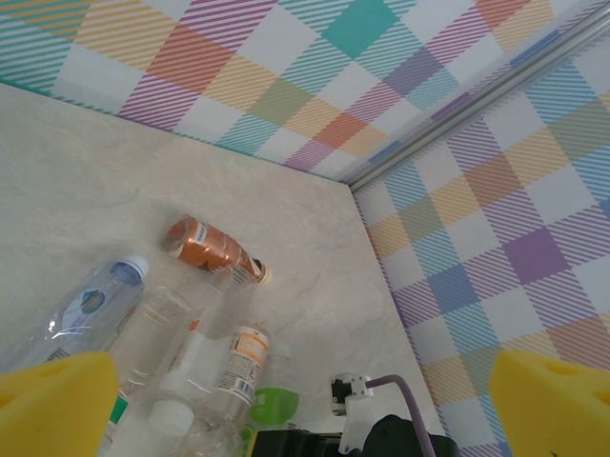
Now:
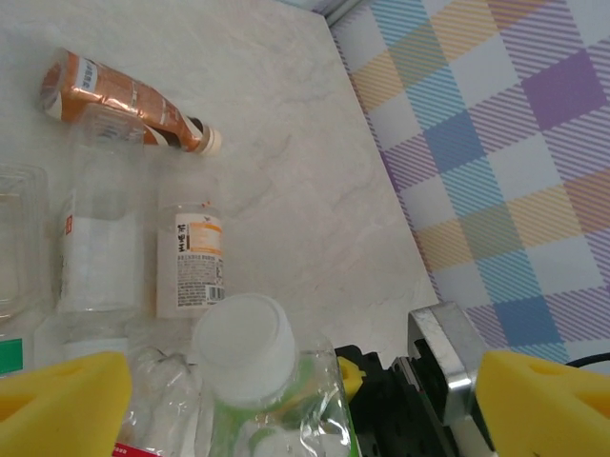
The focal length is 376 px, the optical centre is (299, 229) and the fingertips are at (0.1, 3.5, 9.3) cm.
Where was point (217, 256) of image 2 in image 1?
[255, 362]
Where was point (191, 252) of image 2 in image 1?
[235, 351]
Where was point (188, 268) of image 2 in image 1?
[229, 361]
